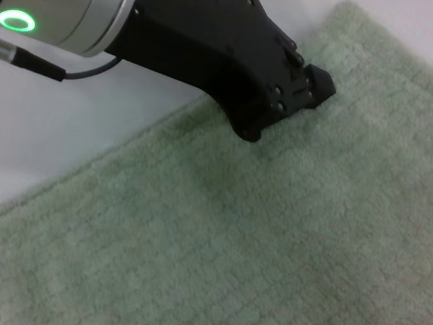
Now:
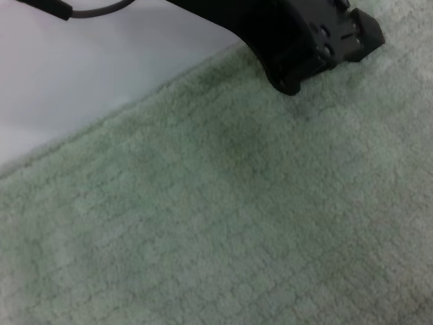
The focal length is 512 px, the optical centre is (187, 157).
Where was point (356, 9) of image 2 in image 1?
[309, 65]
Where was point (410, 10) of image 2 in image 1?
[358, 63]
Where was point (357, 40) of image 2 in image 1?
[310, 93]
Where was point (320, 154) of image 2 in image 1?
[281, 189]
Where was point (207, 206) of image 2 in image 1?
[183, 237]
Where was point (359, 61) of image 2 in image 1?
[314, 108]
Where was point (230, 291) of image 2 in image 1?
[203, 312]
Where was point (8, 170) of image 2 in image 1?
[7, 208]
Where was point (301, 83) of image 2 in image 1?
[262, 130]
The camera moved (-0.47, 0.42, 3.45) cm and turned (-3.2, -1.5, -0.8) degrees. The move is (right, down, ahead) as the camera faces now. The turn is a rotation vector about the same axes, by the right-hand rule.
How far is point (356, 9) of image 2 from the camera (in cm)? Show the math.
In image 1: (309, 65)
Lens distortion: small
Corrected for the turn = (309, 65) rotated by (3.2, 1.5, 0.8) degrees = (326, 36)
Parallax in x = 326 - 356 = -30 px
Pixels from centre = 326 - 187 = 139 px
Depth = (focal length · move right - pixels from centre · move ahead) / parallax = (512 · (-0.47) - 139 · 3.45) / (-30) = (-240.64 - 479.55) / (-30) = -720.19 / (-30) = 24.0 cm
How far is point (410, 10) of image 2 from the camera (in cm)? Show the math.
In image 1: (358, 63)
Lens distortion: small
Corrected for the turn = (358, 63) rotated by (3.2, 1.5, 0.8) degrees = (377, 35)
Parallax in x = 377 - 410 = -33 px
Pixels from centre = 377 - 187 = 190 px
Depth = (focal length · move right - pixels from centre · move ahead) / parallax = (512 · (-0.47) - 190 · 3.45) / (-33) = (-240.64 - 655.5) / (-33) = -896.14 / (-33) = 27.2 cm
